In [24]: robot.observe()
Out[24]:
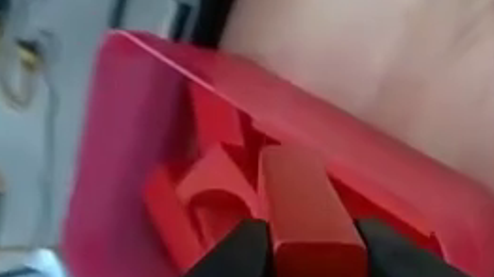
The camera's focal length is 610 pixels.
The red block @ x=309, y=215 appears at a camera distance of 10 centimeters.
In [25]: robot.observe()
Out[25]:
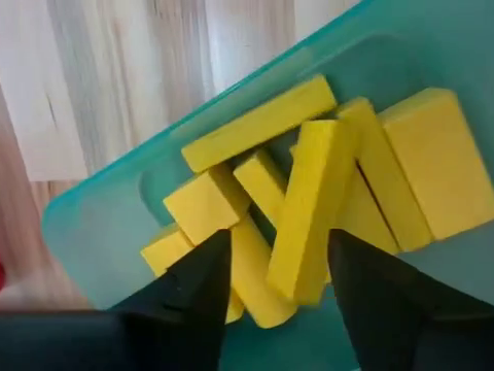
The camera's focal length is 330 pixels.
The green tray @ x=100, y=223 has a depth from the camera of 22 centimeters.
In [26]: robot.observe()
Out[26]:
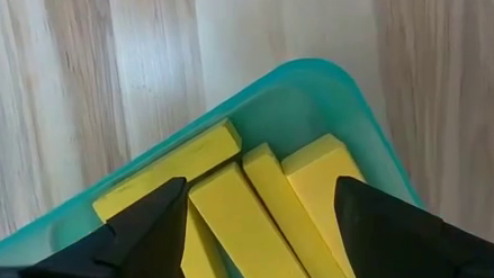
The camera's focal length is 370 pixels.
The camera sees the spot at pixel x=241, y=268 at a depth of 17 centimeters.
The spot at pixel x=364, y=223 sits 9 centimeters from the camera.
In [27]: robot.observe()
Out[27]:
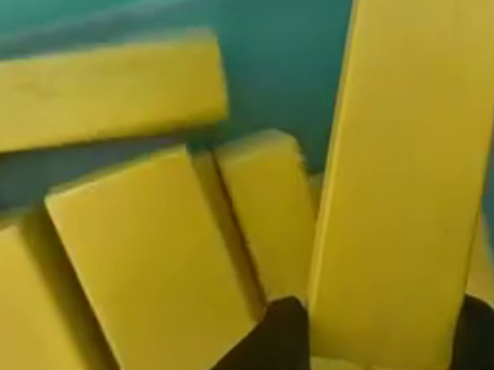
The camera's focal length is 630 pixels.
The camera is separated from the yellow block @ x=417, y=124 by 10 centimeters.
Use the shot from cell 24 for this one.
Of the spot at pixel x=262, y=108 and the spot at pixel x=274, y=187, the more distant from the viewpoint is the spot at pixel x=262, y=108.
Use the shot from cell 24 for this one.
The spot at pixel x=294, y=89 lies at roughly 27 centimeters from the camera.
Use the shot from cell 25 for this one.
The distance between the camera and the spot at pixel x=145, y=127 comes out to 19 centimeters.
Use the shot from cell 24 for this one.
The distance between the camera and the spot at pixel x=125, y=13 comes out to 185 centimeters.
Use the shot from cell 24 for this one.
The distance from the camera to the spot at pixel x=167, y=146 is 32 centimeters.
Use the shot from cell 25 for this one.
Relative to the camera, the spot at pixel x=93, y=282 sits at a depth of 24 centimeters.
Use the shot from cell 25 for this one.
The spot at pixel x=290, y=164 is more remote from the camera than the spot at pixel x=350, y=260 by 10 centimeters.
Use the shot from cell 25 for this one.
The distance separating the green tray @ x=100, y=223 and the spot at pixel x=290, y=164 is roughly 13 centimeters.
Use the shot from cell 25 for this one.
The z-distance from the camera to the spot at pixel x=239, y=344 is 23 centimeters.
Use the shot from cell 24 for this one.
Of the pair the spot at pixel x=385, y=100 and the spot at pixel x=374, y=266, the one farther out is the spot at pixel x=385, y=100.
